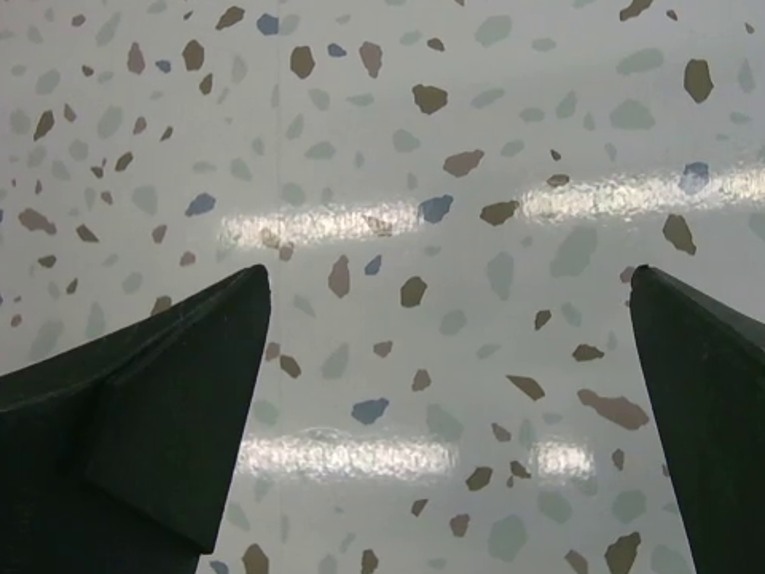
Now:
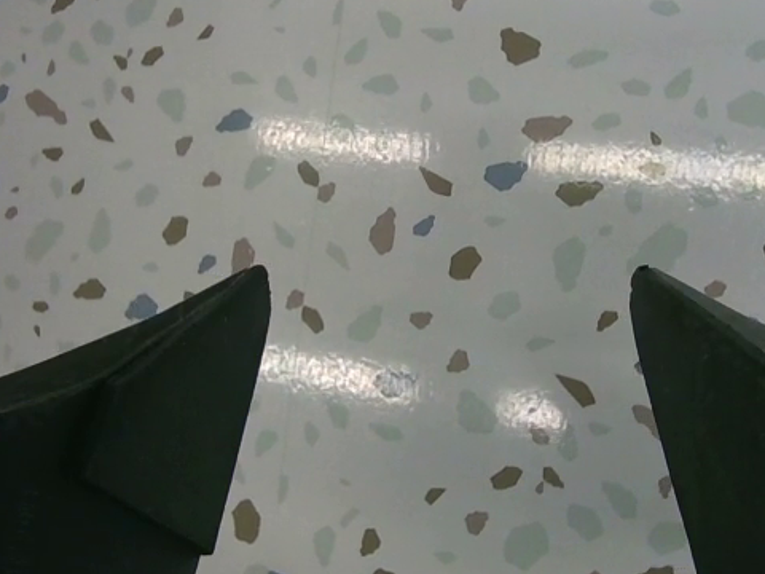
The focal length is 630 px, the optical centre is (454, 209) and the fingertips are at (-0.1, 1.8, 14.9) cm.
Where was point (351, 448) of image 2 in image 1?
[339, 476]
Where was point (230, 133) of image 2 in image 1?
[198, 215]
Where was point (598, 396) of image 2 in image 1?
[546, 388]
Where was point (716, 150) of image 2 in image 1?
[607, 155]
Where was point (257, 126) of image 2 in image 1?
[220, 206]
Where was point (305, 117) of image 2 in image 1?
[260, 190]
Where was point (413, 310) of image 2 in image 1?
[375, 341]
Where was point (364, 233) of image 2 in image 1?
[323, 281]
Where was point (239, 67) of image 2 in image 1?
[199, 158]
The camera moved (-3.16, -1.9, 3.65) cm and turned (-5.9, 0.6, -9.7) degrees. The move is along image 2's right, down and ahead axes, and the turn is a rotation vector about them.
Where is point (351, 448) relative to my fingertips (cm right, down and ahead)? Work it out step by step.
Same point in image 1: (339, 476)
Lens distortion: small
With the camera's turn undone = (339, 476) rotated by (5.9, -0.6, 9.7) degrees = (300, 381)
Shift in y = 381 − 448 = -67 px
Pixels from centre = 381 − 209 = 172 px
Depth = (focal length × move down − pixels from centre × move ahead) / shift = (630 × (-1.9) − 172 × 3.65) / (-67) = (-1197 − 627.8) / (-67) = -1824.8 / (-67) = 27.2 cm
Right of the camera = (x − centre x) × depth / focal length = (351 − 454) × 27.2 / 630 = -4.4 cm
Down from the camera = (y − centre y) × depth / focal length = (448 − 209) × 27.2 / 630 = 10.3 cm
Offset = (right, down, depth) − fingertips = (-4.4, 10.3, 27.2) − (-0.1, 1.8, 14.9) = (-4.3, 8.5, 12.3) cm
Between the fingers? no
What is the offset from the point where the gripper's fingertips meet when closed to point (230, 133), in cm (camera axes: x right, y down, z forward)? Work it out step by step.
Same point in image 1: (198, 215)
Lens distortion: small
With the camera's turn undone = (198, 215) rotated by (5.9, -0.6, 9.7) degrees = (196, 106)
Shift in x = 196 − 230 = -34 px
Pixels from centre = 196 − 454 = -258 px
Depth = (focal length × move right − pixels from centre × move ahead) / shift = (630 × (-3.16) − (-258) × 3.65) / (-34) = (-1990.8 − (-941.7)) / (-34) = -1049.1 / (-34) = 30.9 cm
Right of the camera = (x − centre x) × depth / focal length = (230 − 454) × 30.9 / 630 = -11.0 cm
Down from the camera = (y − centre y) × depth / focal length = (133 − 209) × 30.9 / 630 = -3.7 cm
Offset = (right, down, depth) − fingertips = (-11.0, -3.7, 30.9) − (-0.1, 1.8, 14.9) = (-10.9, -5.5, 16.0) cm
Between the fingers? no
